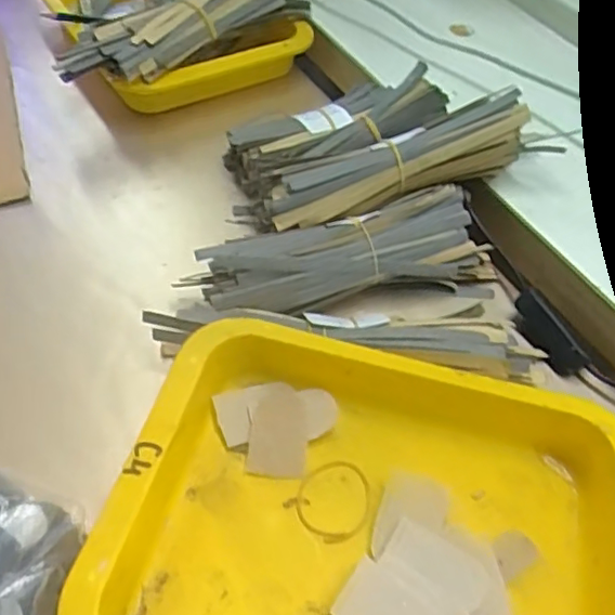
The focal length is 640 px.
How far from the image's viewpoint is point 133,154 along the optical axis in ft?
1.752

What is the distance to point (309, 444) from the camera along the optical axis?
14.40 inches

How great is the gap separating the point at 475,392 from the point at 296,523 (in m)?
0.123

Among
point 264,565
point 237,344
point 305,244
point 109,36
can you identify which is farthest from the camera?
point 109,36

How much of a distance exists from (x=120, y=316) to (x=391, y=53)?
1.311ft

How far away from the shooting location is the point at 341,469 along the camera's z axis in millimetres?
361

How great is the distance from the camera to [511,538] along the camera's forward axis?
0.340 m

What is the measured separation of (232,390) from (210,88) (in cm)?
29.9

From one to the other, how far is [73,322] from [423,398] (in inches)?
9.29

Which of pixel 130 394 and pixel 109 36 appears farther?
pixel 109 36

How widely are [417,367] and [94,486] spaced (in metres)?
0.187

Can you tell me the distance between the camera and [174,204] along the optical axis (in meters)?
0.492

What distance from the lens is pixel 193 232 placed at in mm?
467

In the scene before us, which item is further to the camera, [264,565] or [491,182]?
[491,182]

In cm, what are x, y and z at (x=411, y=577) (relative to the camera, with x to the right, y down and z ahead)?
(5.0, 13.0, 30.7)

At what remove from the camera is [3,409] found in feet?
1.277

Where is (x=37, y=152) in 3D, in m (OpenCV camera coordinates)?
(-0.224, -0.129, 0.531)

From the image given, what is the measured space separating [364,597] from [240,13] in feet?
1.565

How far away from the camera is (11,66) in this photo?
59.4 cm

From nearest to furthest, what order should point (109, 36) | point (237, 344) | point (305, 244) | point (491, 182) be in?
point (237, 344)
point (305, 244)
point (491, 182)
point (109, 36)

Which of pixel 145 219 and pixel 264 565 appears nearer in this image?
pixel 264 565

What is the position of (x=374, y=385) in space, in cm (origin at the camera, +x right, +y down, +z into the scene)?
(3.9, 4.6, 37.7)

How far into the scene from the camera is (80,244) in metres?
0.461
